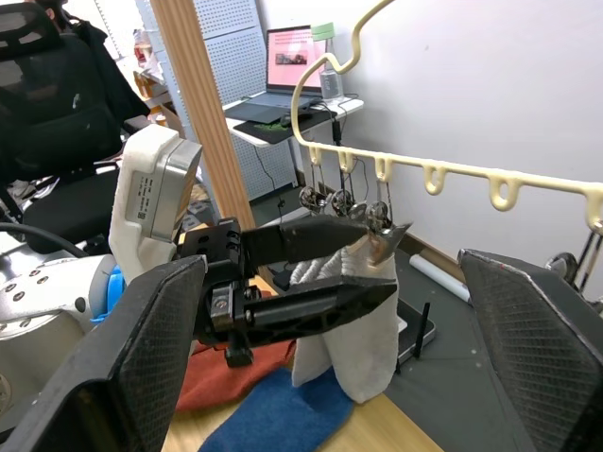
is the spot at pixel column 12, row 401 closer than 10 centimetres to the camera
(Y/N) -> N
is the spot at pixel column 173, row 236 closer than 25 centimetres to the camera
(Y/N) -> Y
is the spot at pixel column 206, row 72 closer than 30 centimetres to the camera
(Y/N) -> N
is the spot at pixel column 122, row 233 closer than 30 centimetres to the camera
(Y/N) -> Y
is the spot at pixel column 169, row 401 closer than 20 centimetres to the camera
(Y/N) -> Y
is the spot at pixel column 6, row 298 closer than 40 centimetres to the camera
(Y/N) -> Y
